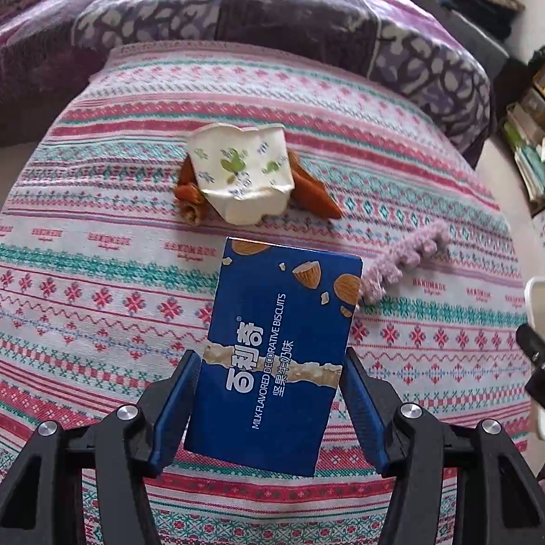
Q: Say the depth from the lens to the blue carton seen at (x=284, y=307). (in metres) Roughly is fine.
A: Approximately 0.11 m.
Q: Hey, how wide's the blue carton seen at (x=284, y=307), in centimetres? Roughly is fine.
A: My estimate is 5 cm.
